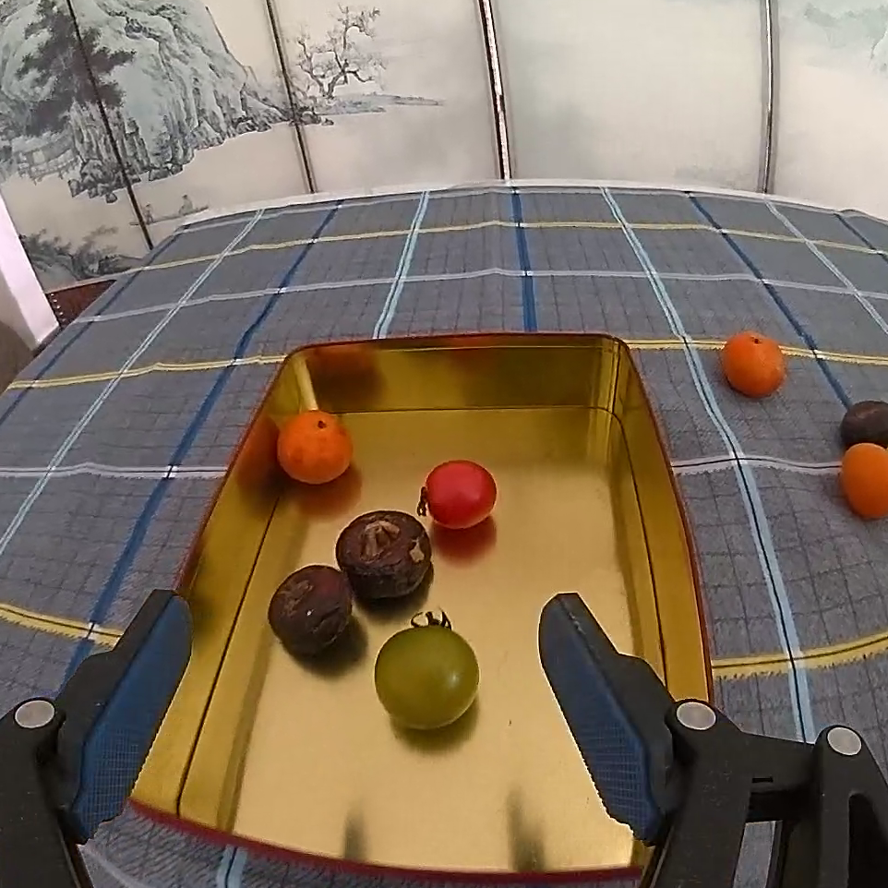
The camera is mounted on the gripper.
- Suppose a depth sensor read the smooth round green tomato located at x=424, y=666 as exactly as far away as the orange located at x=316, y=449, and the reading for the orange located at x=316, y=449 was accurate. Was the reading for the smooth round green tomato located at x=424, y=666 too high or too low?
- Too high
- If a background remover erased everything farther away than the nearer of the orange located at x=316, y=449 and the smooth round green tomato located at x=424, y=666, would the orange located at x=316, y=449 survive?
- No
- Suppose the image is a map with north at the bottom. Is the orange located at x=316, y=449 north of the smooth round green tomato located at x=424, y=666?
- No
